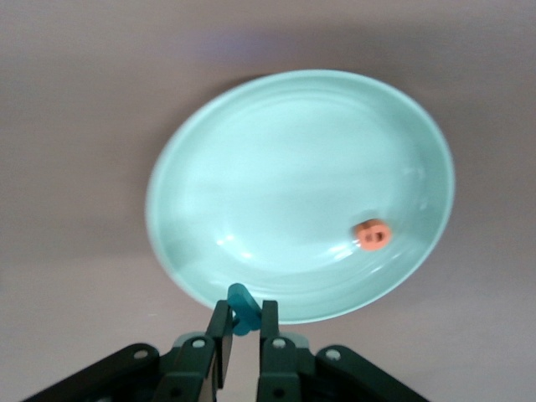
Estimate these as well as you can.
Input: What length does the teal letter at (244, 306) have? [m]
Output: About 0.023 m.
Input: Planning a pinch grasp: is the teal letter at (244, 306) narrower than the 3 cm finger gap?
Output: Yes.
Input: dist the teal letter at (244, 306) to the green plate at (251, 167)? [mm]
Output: About 94 mm.
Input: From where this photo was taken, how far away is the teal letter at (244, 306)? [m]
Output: About 0.151 m.
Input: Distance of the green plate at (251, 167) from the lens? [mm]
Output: About 212 mm.
